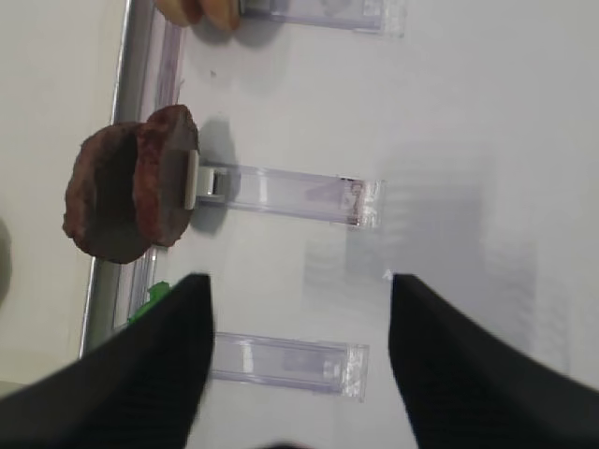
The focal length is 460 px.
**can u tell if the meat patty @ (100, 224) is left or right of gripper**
Left

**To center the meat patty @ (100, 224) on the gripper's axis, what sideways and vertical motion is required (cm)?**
Left: 11.6 centimeters, then down: 3.8 centimeters

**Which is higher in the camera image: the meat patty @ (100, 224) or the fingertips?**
The meat patty @ (100, 224)

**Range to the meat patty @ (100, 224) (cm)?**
26.8 centimeters

